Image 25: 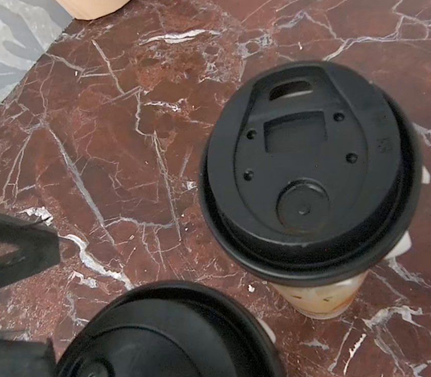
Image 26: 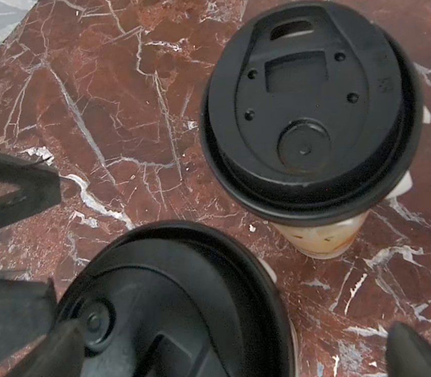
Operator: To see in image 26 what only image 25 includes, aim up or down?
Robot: Up.
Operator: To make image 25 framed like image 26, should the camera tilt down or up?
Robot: Down.
